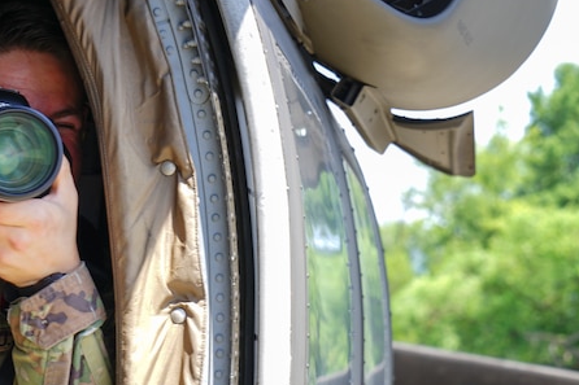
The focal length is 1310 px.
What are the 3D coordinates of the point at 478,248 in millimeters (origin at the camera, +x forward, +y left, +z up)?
(40306, -5844, -1727)

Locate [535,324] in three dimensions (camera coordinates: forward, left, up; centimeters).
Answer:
(3621, -687, -369)

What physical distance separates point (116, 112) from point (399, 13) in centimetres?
88

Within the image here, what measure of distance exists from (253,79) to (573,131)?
43628 millimetres

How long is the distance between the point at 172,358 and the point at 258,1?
595mm

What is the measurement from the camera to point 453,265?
39.1 m

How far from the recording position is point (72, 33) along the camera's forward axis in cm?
192

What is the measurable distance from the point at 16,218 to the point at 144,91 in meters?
0.29

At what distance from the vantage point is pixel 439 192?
41.9m

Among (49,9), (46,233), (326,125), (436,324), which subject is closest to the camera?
(46,233)

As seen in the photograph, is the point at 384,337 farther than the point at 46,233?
Yes

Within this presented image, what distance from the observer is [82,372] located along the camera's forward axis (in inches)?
72.0

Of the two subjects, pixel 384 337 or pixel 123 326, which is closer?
pixel 123 326

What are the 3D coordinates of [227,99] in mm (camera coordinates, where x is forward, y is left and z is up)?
(1939, 90, 137)

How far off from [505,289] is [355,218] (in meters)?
34.7

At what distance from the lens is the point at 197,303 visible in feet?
5.96

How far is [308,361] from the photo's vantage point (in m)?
1.97

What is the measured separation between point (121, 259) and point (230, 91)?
0.31m

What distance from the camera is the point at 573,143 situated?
44395 millimetres

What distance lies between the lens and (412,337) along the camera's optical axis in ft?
121

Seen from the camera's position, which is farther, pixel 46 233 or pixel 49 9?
pixel 49 9

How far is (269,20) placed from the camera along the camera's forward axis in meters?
2.15

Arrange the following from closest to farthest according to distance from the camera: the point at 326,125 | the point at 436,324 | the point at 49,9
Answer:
the point at 49,9 → the point at 326,125 → the point at 436,324
